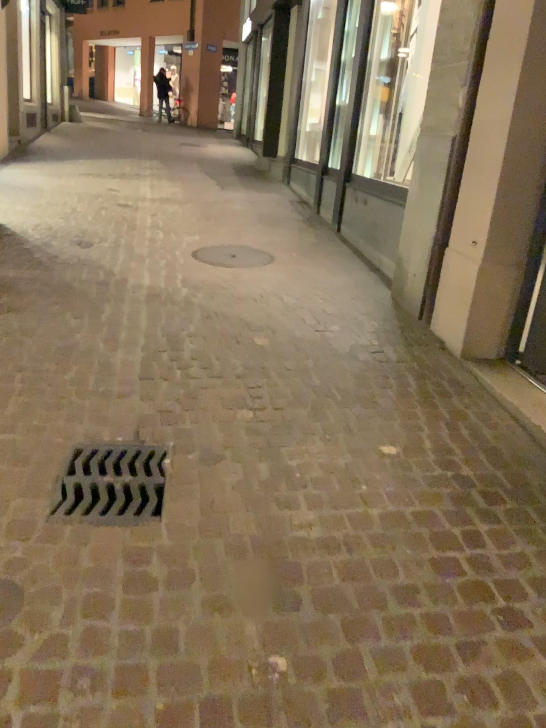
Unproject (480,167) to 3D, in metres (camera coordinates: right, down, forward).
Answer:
(1.15, -1.03, 3.35)

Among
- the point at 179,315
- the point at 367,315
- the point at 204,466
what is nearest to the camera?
the point at 204,466

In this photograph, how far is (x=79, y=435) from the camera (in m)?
2.46

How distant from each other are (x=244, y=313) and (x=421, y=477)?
1.87m

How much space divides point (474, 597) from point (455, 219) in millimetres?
2424

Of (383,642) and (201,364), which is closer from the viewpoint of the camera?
(383,642)

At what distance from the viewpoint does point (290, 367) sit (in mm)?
3182

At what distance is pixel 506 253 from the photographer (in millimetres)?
3262

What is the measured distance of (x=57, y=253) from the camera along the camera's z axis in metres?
4.70

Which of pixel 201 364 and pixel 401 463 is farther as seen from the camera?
pixel 201 364

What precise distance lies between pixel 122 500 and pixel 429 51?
351 cm

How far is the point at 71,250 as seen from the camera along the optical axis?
4.80 meters

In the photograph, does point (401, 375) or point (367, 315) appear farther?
point (367, 315)

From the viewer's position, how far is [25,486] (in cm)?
211

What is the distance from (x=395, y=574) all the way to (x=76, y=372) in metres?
1.81

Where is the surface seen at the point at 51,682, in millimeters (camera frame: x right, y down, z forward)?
(-518, 766, 1428)

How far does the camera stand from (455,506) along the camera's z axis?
7.09ft

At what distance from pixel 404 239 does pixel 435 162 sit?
58 centimetres

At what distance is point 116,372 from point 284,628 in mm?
1702

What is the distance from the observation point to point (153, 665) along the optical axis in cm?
149

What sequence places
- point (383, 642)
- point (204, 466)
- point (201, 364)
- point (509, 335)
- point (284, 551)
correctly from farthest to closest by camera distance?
point (509, 335) > point (201, 364) > point (204, 466) > point (284, 551) > point (383, 642)

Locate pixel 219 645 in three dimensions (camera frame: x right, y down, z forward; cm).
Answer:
(-14, 74, 156)

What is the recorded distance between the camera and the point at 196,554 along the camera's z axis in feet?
6.12
